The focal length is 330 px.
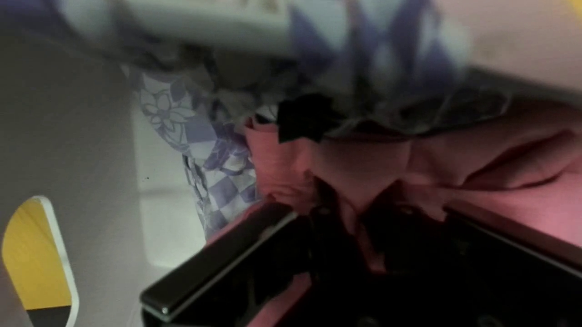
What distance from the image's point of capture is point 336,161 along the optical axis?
0.138 meters

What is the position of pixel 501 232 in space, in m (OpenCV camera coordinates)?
(0.067, 0.022, 0.107)

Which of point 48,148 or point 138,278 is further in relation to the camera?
point 138,278

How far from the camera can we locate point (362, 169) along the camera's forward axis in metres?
0.137

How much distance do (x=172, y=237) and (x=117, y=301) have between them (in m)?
0.063

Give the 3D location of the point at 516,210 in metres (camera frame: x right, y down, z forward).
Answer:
(0.089, 0.018, 0.132)

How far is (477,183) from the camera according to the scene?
13.7 centimetres

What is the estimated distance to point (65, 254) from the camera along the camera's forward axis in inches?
6.99

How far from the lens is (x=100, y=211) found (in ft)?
0.684

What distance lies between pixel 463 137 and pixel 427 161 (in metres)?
0.016

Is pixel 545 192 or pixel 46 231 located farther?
pixel 46 231

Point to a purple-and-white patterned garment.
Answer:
(227,193)

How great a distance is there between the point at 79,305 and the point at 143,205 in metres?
0.091

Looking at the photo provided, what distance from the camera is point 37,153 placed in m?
0.143

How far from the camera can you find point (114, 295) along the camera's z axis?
253 millimetres

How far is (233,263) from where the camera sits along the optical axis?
9.4 centimetres

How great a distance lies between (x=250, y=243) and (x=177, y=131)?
0.106 m

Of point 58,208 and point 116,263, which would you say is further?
point 116,263
